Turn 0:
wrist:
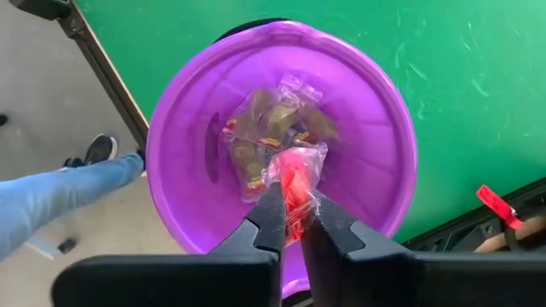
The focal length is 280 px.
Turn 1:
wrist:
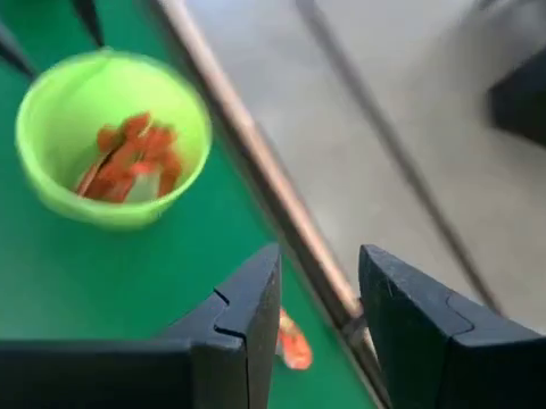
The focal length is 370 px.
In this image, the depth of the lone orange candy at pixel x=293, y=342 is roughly 15.4 inches.
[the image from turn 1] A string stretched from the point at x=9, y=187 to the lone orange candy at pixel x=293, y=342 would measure 12.9 inches.
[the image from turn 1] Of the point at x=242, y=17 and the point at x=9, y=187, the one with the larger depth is the point at x=242, y=17.
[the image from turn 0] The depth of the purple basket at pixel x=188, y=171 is 8.0 inches.
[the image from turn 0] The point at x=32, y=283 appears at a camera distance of 50.8 inches.
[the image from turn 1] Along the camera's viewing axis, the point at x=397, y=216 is 62.7 inches out.
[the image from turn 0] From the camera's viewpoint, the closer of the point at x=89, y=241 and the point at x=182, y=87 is the point at x=182, y=87.
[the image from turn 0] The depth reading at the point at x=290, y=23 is 5.9 inches.
